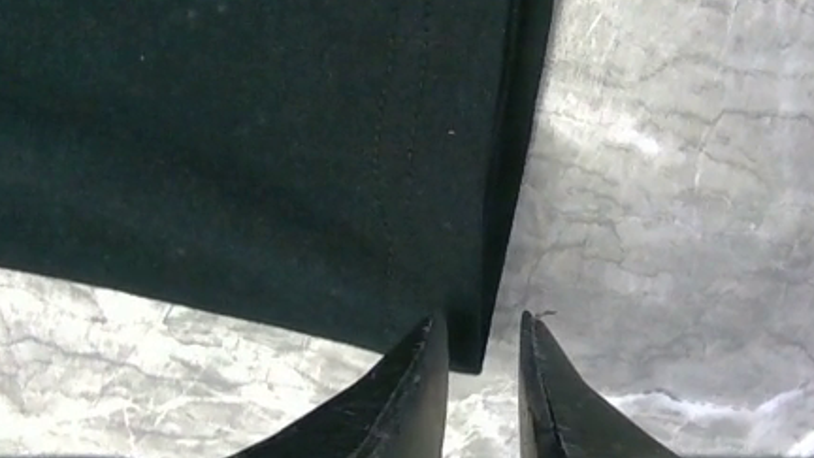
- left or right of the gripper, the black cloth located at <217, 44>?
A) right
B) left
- B) left
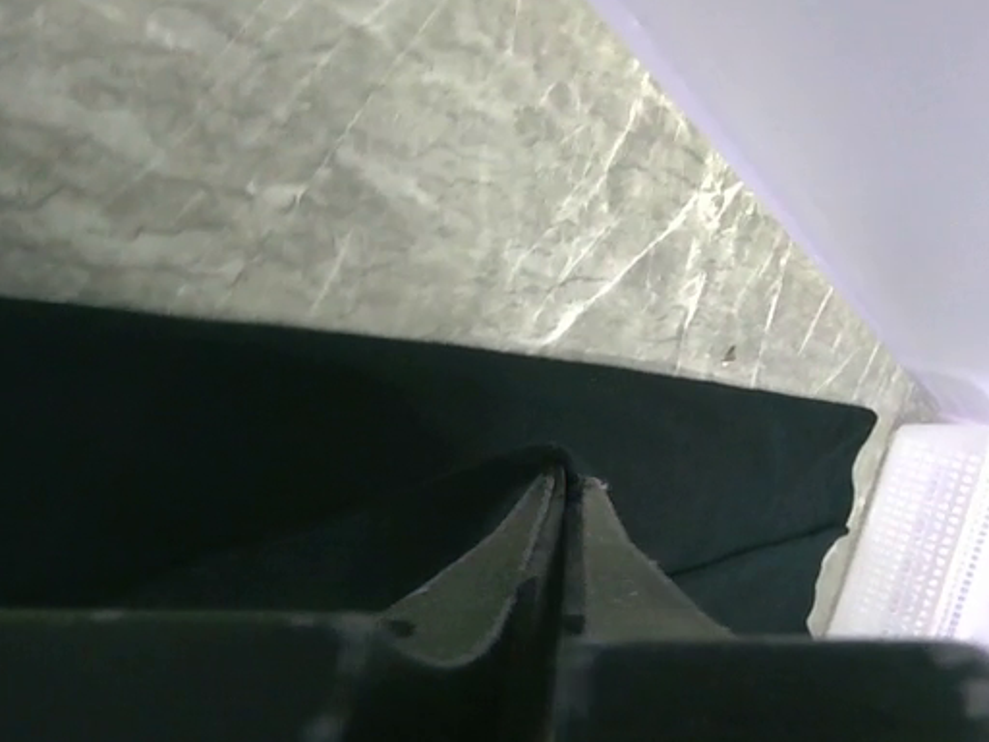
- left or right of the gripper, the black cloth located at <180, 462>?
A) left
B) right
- A) left
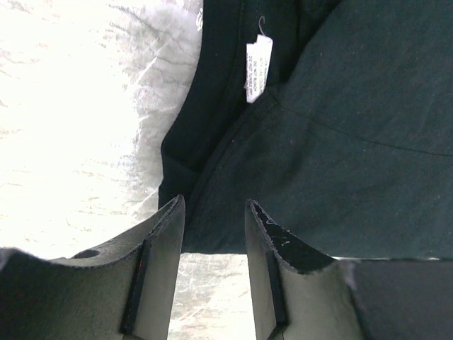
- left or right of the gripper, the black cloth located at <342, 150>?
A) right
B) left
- A) right
